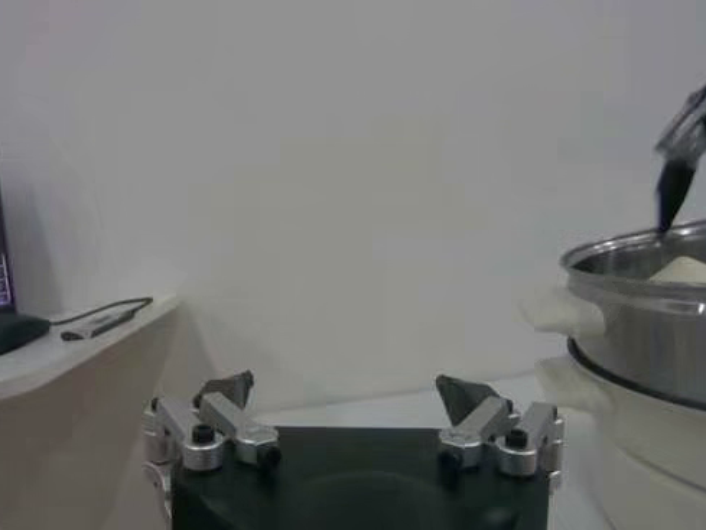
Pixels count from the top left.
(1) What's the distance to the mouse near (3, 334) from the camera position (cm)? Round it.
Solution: 50
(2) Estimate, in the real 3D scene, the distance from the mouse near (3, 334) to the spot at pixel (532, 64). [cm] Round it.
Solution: 74
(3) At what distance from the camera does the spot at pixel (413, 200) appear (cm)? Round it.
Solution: 69
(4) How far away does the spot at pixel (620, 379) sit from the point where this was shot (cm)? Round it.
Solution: 33
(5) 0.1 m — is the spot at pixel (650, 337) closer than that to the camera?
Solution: no
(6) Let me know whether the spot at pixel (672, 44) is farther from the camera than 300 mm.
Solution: yes
